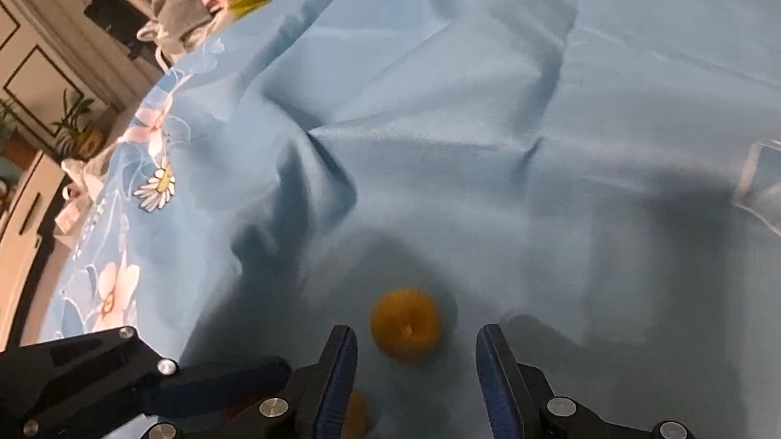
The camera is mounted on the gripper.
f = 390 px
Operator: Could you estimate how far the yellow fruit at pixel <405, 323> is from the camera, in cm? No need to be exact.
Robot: about 13 centimeters
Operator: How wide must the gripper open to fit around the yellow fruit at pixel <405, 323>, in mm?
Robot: about 25 millimeters
